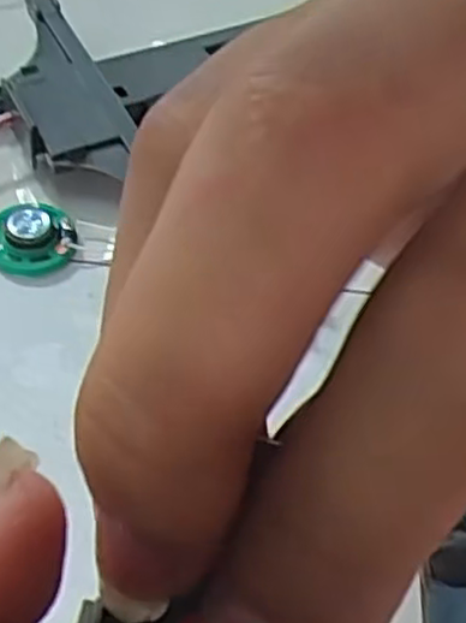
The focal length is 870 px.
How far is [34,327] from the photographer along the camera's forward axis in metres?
0.245

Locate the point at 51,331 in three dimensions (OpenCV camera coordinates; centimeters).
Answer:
(-5.2, 0.6, 24.4)

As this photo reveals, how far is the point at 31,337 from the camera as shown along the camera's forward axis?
0.796ft

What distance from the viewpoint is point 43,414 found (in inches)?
8.90

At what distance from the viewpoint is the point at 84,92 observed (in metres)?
0.292

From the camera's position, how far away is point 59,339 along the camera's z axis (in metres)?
0.243

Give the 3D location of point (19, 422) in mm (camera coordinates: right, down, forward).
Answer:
(-56, 29, 223)

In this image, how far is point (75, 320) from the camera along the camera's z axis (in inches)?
9.77

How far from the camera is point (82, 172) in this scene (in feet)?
0.898

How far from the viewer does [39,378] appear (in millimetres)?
233

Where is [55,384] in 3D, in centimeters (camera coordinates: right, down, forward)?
(-4.8, 2.0, 23.3)

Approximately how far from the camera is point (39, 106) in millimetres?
280
